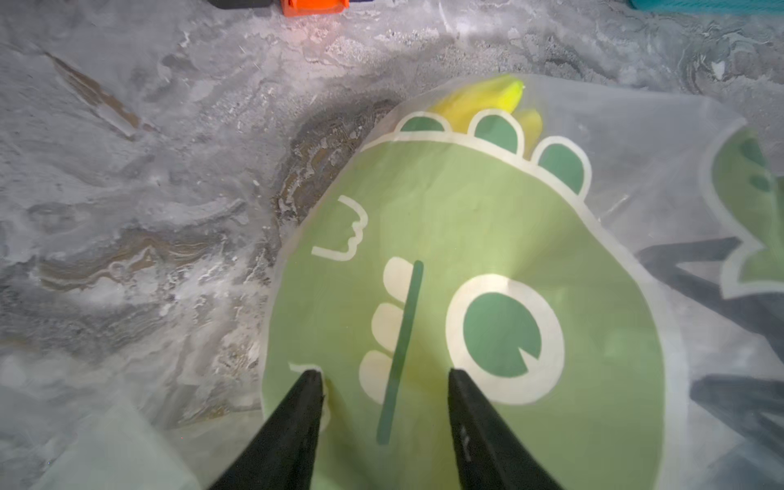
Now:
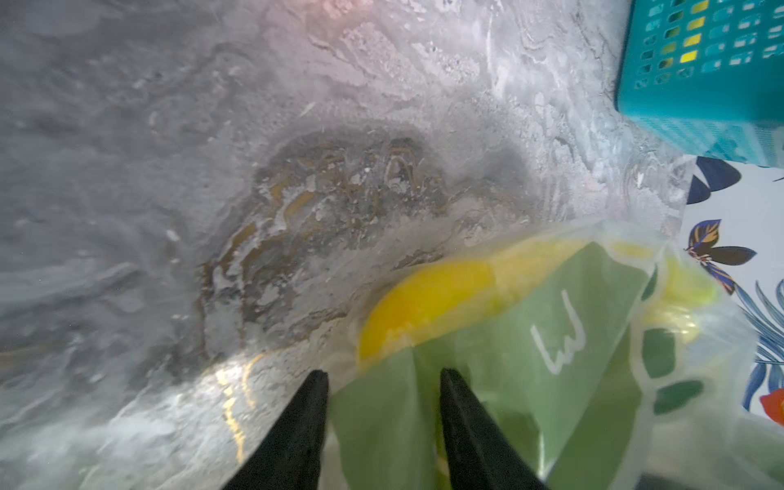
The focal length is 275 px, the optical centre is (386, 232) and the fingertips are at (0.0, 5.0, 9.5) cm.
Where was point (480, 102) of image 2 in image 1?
[446, 56]
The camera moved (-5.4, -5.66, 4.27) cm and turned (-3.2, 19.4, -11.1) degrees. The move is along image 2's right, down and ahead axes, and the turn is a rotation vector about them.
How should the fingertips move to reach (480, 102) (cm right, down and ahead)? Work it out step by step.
Match in image 1: (446, 56)
Lens distortion: small
With the camera's turn undone = (446, 56) rotated by (3.2, -19.4, 11.1) degrees = (387, 47)
Disparity in x = 387 - 480 = -93 px
Pixels from centre = 387 - 386 = 1 px
Depth = (focal length * move right - pixels from centre * move ahead) / disparity = (275 * (-5.4) - 1 * 4.27) / (-93) = (-1485 - 4.27) / (-93) = -1489.27 / (-93) = 16.0 cm
Right of the camera: about 5.5 cm
Down from the camera: about -7.0 cm
Offset = (right, down, depth) - fingertips = (5.5, -7.0, 16.0) - (0.0, 5.0, 9.5) = (5.5, -12.0, 6.5) cm
Between the fingers? no
